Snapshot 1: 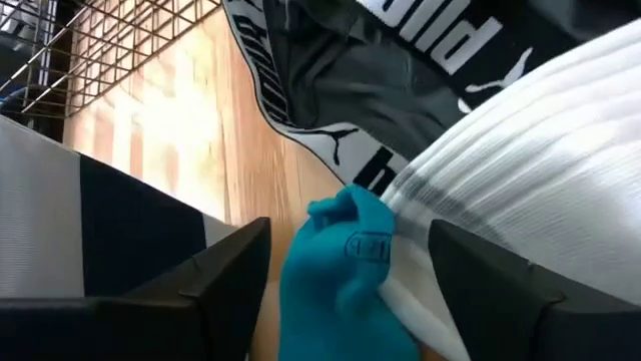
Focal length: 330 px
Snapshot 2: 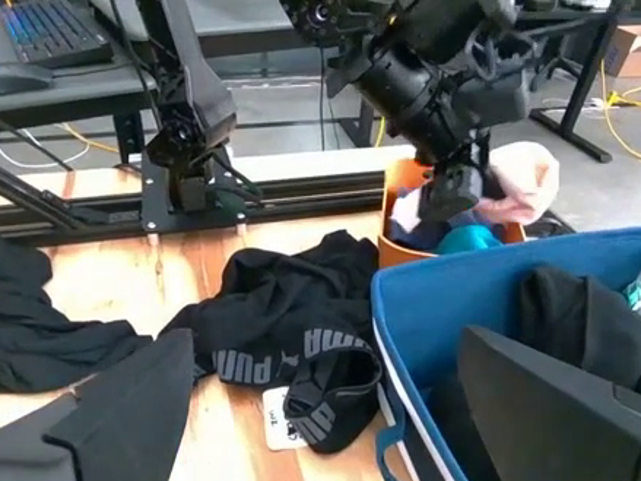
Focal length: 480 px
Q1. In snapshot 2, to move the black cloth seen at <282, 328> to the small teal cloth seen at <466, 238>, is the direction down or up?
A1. Up

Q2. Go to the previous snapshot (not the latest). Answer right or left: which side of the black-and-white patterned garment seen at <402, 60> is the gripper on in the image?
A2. Left

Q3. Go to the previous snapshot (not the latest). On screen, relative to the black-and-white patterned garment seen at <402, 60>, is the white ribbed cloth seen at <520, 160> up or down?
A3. Down

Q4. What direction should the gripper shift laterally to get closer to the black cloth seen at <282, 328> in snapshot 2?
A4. Left

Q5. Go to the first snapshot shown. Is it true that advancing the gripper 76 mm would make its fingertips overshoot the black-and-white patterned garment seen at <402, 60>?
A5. Yes

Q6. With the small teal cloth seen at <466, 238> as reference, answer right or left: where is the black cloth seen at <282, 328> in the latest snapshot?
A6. Left

